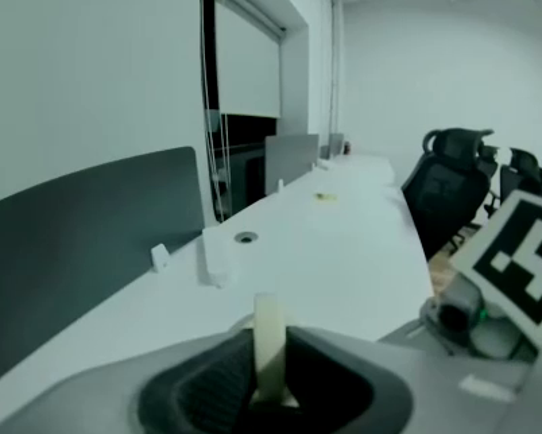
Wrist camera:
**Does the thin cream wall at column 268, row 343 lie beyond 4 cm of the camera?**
Yep

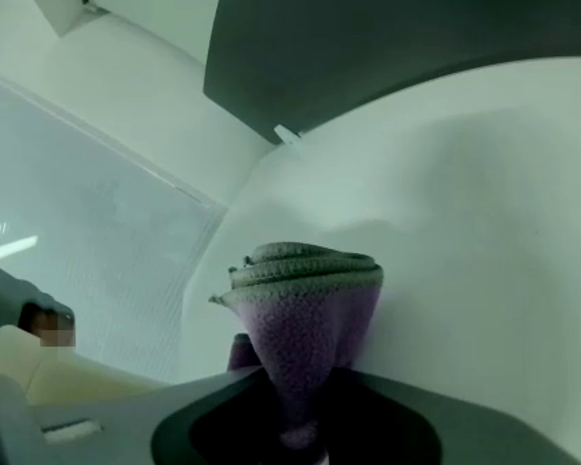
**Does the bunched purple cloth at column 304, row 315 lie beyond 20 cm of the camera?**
Nope

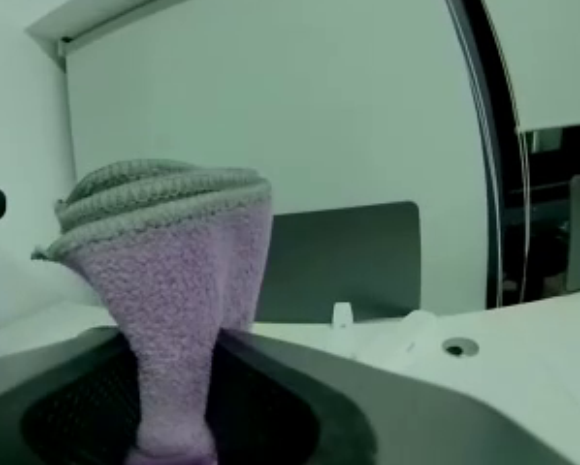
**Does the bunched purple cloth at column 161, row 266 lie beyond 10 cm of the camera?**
Nope

